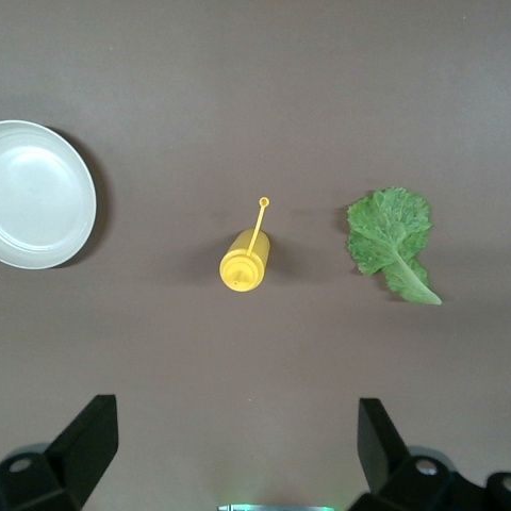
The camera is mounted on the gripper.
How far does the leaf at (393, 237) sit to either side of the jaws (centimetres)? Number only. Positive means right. 17.8
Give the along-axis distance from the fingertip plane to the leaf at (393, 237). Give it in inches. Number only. 15.1
